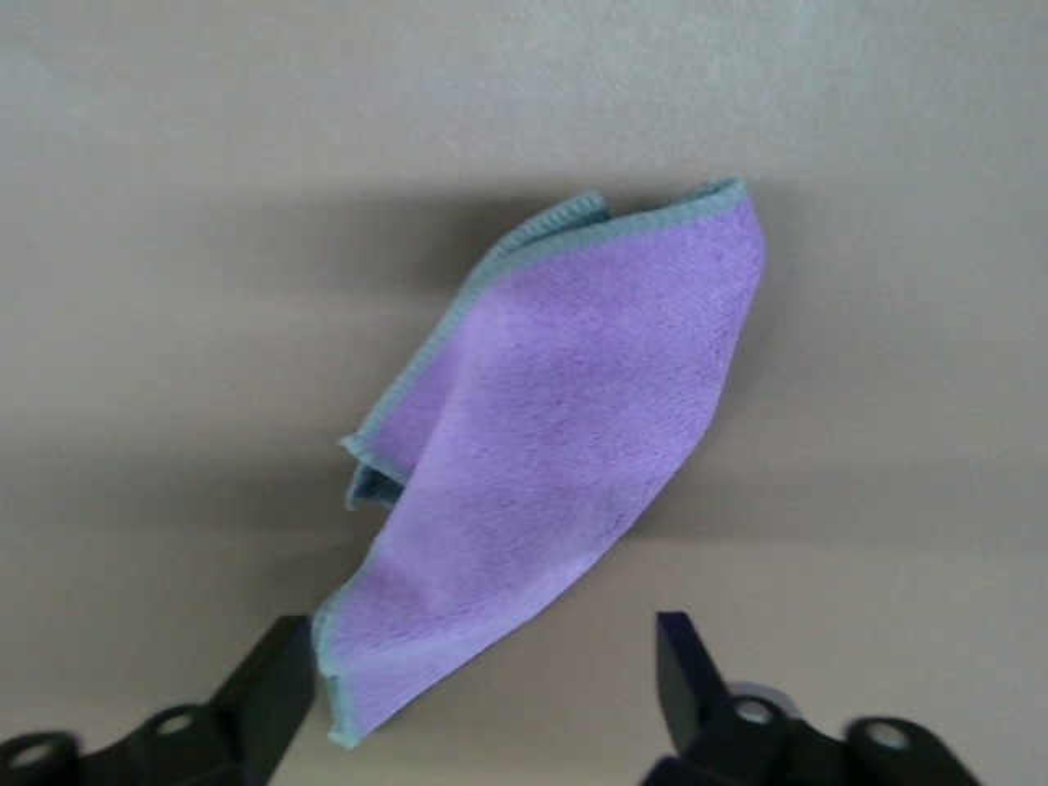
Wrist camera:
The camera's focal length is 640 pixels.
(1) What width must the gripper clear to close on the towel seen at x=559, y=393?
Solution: ~9.6 cm
